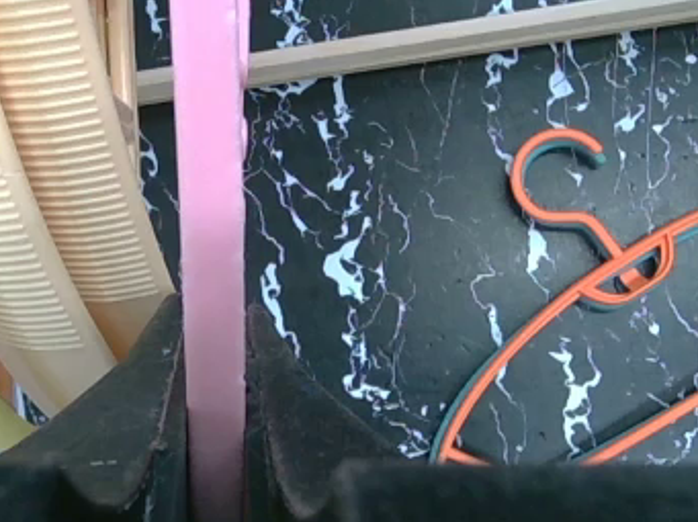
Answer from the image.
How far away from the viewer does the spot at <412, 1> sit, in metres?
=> 0.566
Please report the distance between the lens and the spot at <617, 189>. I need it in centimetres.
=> 54.1
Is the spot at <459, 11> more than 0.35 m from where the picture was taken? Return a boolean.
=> True
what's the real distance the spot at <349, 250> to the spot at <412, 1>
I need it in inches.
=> 7.1
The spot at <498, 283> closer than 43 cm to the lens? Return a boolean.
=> False
